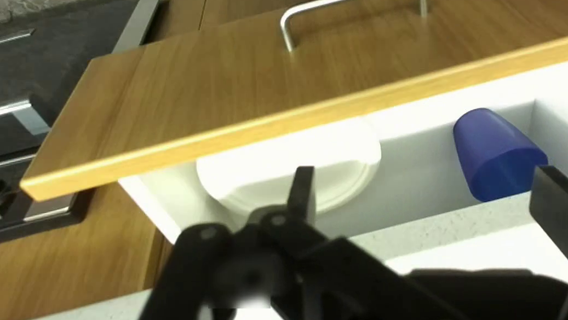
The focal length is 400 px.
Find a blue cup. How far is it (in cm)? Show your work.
Position in the image: (494, 156)
Edges: (459, 161), (533, 142)
Apparent size = sqrt((533 - 459)**2 + (161 - 142)**2) = 76 px
True size ~ 6.4 cm
Depth = focal length * true size / apparent size = 400 * 6.4 / 76 = 33.7 cm
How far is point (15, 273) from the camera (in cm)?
37.2
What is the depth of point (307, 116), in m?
0.234
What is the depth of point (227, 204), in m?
0.360
